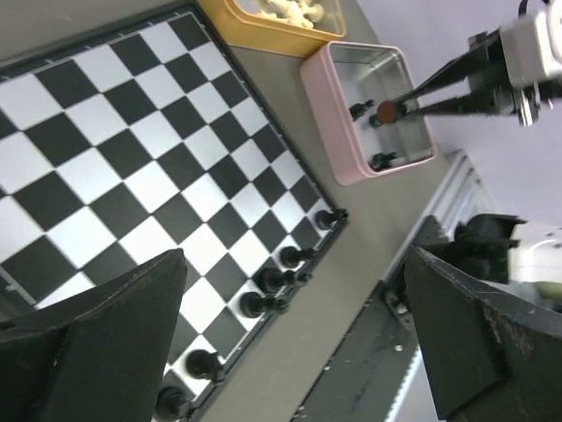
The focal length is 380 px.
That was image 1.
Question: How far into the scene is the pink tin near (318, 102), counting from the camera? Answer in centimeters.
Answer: 49.7 centimeters.

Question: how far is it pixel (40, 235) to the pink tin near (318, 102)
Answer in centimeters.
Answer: 35.3 centimeters.

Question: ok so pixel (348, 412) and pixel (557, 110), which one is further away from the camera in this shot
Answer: Pixel (557, 110).

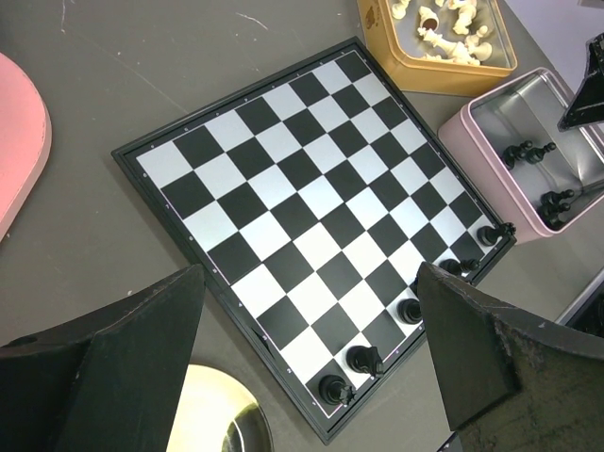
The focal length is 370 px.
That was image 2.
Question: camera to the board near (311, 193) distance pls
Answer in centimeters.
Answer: 37.2 centimeters.

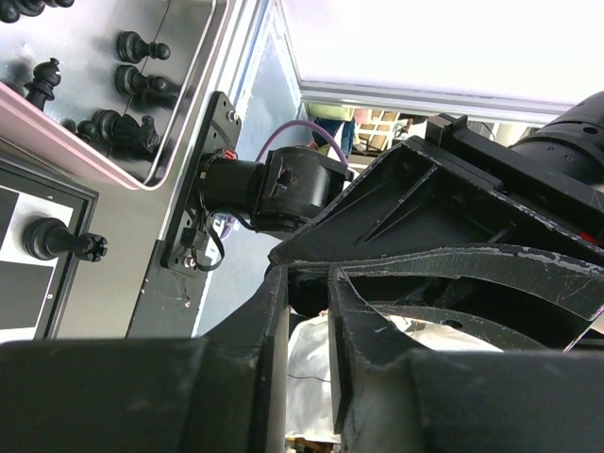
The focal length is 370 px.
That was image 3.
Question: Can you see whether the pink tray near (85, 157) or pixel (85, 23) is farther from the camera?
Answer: Pixel (85, 23).

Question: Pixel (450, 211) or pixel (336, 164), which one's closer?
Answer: Pixel (450, 211).

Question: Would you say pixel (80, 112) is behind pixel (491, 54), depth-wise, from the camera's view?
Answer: No.

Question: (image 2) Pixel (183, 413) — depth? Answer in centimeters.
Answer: 29.5 centimeters.

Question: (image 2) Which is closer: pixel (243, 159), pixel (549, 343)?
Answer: Pixel (549, 343).

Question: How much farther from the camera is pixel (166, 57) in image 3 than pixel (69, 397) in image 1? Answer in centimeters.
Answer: 18.4 centimeters.

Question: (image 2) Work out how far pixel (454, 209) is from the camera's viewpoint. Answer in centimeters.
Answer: 42.2 centimeters.

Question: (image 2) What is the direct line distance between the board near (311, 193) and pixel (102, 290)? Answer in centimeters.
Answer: 20.8 centimeters.

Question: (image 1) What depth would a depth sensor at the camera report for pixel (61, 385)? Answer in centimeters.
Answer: 7.4 centimeters.

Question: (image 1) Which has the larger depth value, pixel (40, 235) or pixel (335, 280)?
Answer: Pixel (335, 280).

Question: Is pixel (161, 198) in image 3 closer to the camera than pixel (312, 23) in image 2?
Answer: Yes.

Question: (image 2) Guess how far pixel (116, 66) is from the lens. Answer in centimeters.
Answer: 37.0 centimeters.

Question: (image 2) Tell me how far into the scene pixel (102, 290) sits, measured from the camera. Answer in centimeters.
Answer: 30.9 centimeters.

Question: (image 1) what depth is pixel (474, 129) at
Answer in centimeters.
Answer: 71.9 centimeters.

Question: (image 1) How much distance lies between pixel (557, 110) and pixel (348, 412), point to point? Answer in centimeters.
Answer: 59.3 centimeters.

